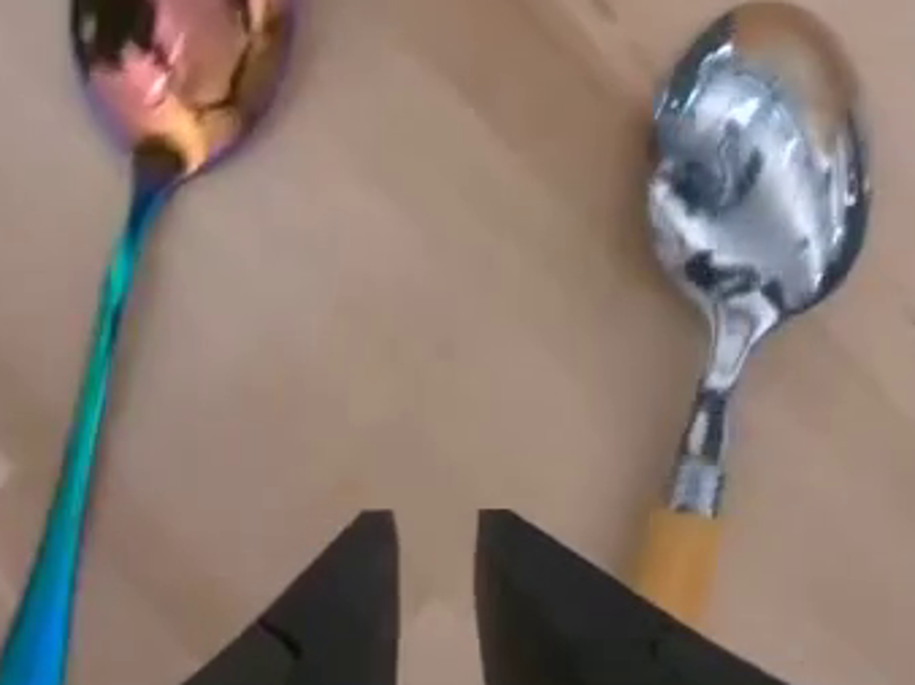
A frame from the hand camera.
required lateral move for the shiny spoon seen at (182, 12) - Left.
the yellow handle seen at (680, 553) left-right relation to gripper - Right.
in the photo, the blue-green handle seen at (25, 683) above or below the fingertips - Below.
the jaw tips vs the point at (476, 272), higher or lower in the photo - Lower.
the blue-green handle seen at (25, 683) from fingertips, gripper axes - Left 8 centimeters, then down 7 centimeters, then forward 6 centimeters.
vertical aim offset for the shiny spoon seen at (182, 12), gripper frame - Up 6 centimeters.
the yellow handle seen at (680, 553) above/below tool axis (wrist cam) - Down 3 centimeters.
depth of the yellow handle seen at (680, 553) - 17 centimeters.
